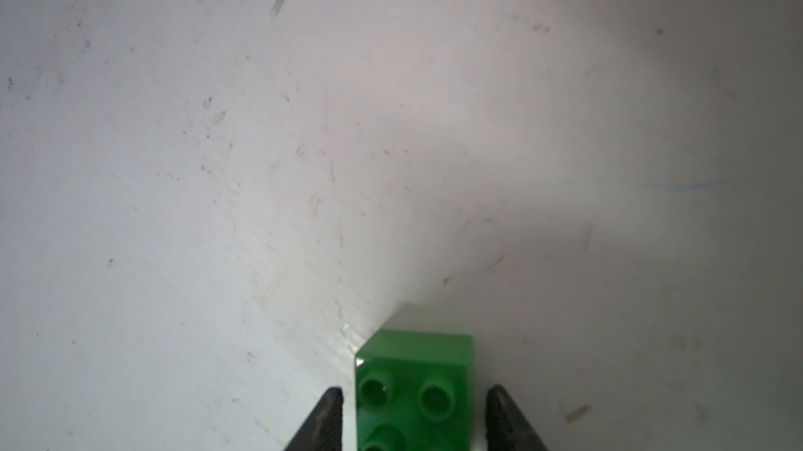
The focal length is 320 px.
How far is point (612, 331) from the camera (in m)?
0.089
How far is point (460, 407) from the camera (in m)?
0.080
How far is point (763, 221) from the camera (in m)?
0.079
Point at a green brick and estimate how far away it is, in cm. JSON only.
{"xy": [412, 369], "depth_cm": 8.2}
